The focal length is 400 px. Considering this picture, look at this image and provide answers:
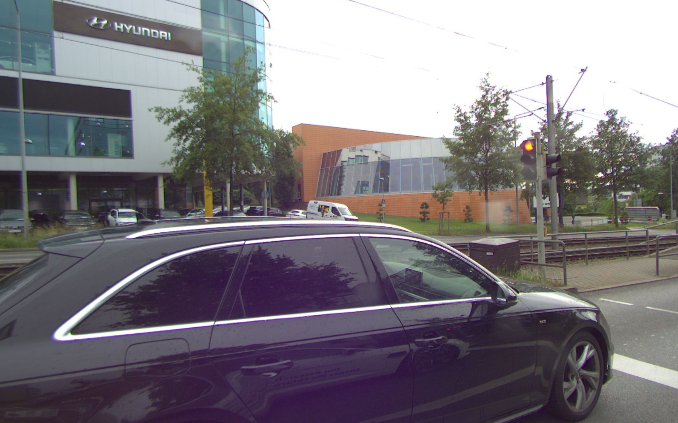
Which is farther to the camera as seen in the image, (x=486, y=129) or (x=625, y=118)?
(x=625, y=118)

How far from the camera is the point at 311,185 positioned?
64.0 m

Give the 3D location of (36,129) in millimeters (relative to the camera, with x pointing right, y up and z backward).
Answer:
(-21263, 5543, -27731)

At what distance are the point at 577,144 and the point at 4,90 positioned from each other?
5015 cm

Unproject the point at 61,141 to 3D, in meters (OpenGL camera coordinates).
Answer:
(-20.02, 4.86, -28.53)

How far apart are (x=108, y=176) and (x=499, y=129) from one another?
124 feet

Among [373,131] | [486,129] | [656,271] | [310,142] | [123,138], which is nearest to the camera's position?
[656,271]

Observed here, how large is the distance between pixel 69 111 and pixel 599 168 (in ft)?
177

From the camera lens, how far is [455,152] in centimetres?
3987

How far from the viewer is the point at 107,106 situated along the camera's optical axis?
30.0 m

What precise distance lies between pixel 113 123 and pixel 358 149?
3476 cm

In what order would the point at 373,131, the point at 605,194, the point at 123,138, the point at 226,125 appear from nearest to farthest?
1. the point at 226,125
2. the point at 123,138
3. the point at 605,194
4. the point at 373,131

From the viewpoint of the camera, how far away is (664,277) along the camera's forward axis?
29.9 feet

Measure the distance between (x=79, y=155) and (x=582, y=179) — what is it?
4626 cm

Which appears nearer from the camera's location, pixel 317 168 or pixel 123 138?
pixel 123 138

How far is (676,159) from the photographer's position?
5797cm

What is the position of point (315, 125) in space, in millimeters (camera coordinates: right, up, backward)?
(-3862, 13433, -64534)

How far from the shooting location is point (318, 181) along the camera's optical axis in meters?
64.3

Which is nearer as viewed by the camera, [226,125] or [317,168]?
[226,125]

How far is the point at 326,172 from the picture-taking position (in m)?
62.3

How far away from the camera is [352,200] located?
187 ft

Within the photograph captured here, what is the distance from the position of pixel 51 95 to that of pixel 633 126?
58978 millimetres

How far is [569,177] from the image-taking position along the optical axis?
41.2m
